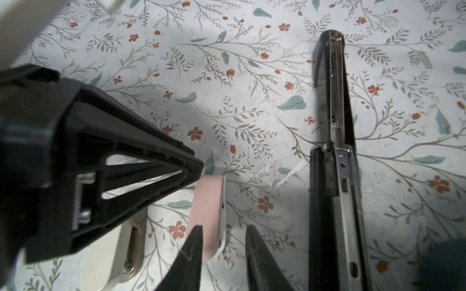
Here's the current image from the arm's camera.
Along the hand's own axes, what displacement gets it to the cream stapler seen at (108, 251)? Left: 87 millimetres, down: 39 millimetres, forward: 15 millimetres
Please say whether the black stapler seen at (335, 176) lies to the right of the robot's hand. (yes/no) Yes
How far must you still advance to be level with the black stapler seen at (335, 176)? 46 millimetres
